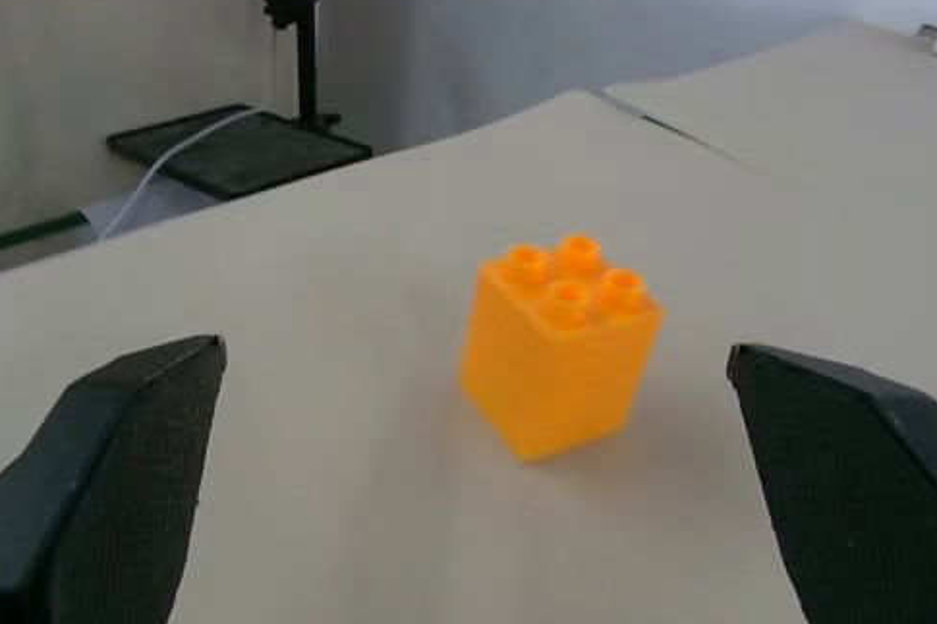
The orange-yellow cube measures 46 mm across.
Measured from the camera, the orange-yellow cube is 180 mm away.
